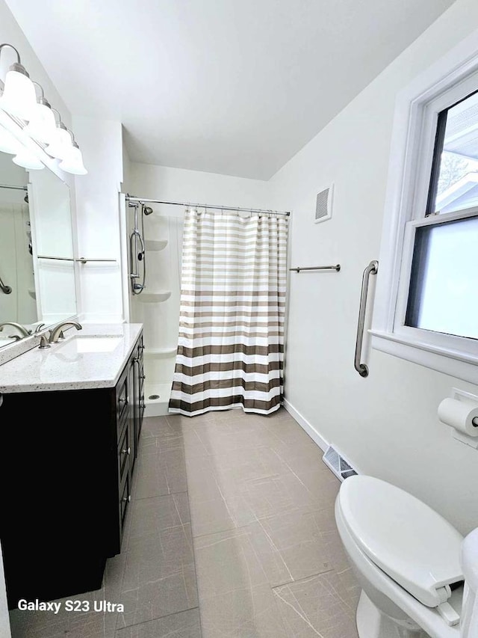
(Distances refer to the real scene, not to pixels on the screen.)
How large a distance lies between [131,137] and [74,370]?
2034mm

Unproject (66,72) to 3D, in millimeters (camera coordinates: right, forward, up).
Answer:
(-983, 1547, 1401)

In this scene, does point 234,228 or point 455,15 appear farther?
point 234,228

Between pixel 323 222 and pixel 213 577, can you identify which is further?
pixel 323 222

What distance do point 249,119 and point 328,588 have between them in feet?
8.81

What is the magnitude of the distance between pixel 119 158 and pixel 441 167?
2085 millimetres

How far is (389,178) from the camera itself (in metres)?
1.39

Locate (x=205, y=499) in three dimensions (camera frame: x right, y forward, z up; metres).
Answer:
(-0.20, 1.62, -1.07)

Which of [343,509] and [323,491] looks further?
[323,491]

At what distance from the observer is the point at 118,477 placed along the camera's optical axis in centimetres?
112

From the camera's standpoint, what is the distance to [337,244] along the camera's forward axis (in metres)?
1.88

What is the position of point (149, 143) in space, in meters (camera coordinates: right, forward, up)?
(-0.76, 2.31, 1.48)

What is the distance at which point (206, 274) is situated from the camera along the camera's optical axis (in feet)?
8.25

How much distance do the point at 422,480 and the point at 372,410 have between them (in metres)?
0.40

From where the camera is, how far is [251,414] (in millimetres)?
2609

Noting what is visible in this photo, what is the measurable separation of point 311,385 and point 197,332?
43.9 inches

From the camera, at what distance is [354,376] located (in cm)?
174

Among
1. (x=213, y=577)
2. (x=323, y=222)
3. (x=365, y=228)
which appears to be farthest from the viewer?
(x=323, y=222)

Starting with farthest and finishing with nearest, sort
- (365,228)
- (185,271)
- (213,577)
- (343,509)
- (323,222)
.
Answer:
(185,271), (323,222), (365,228), (213,577), (343,509)

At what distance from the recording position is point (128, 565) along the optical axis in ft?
4.06

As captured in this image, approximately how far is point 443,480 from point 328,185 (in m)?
1.85

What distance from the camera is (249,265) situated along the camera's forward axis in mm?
2582

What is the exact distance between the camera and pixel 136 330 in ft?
6.32
